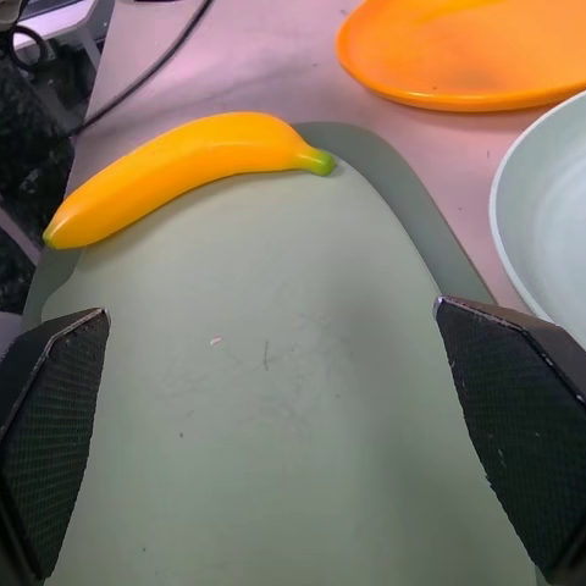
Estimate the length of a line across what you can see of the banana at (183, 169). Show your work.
Real span ≈ 13.2 cm
Endpoints: (60, 206), (299, 136)
Apparent span = √((299 - 60)² + (206 - 136)²) = 249 px
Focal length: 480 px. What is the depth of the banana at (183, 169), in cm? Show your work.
Depth = focal length × real span / apparent span = 480 × 13.2 / 249 = 25.4 cm
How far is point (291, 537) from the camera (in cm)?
15.0
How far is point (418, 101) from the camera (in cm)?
25.5
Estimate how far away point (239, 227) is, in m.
0.251
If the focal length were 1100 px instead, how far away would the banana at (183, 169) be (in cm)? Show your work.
Depth = focal length × real span / apparent span = 1100 × 13.2 / 249 = 58.3 cm
